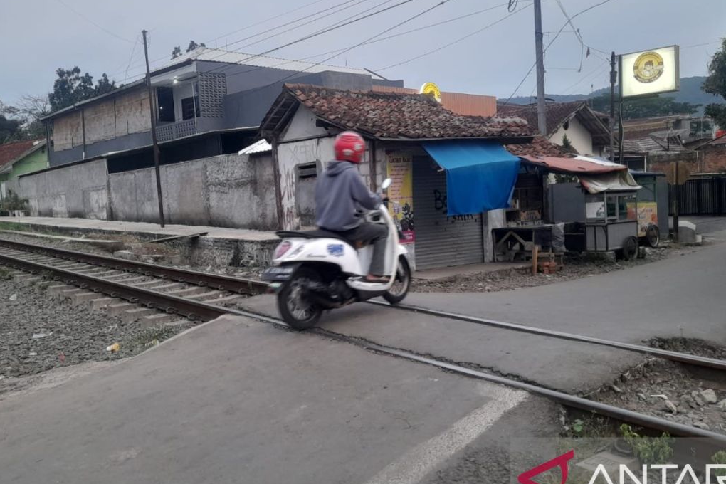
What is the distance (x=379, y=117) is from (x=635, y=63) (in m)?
17.9

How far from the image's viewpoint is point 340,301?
701cm

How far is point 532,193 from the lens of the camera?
1619 centimetres

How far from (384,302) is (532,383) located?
141 inches

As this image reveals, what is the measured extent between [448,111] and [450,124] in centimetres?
168

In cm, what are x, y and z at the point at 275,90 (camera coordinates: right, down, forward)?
(-378, -651, 2718)

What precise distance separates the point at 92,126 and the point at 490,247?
29.0 meters

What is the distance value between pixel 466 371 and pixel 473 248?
9.67m

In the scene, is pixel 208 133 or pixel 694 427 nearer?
pixel 694 427

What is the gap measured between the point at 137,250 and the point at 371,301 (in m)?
10.7

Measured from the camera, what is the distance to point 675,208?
2030 cm

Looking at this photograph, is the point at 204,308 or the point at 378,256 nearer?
the point at 378,256

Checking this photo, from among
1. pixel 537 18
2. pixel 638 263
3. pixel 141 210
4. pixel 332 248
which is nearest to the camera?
pixel 332 248

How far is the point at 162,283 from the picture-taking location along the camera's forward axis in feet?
37.8

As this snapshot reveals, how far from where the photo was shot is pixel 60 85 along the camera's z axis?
5688 cm

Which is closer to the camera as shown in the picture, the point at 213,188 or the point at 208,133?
the point at 213,188

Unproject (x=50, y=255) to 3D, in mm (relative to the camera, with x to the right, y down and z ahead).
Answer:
(-8421, 354, 16984)

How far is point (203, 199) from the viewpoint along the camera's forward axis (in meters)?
21.2

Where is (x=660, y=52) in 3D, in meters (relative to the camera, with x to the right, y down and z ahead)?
(12.28, -7.84, 26.30)

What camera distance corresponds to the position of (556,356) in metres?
5.46

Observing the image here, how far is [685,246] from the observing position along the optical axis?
19.3 m

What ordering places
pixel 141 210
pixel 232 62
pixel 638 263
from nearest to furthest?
pixel 638 263 → pixel 141 210 → pixel 232 62

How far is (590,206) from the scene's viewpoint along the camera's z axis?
15344mm
